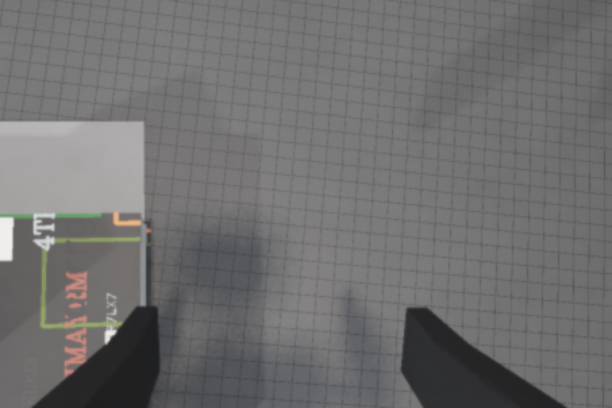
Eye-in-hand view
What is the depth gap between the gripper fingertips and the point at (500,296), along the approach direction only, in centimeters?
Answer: 8.9 centimeters.
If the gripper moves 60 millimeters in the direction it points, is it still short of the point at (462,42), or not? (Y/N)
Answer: Y.
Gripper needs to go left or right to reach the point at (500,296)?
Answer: Right.
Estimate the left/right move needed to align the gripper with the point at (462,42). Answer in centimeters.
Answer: 10.1 centimeters right.
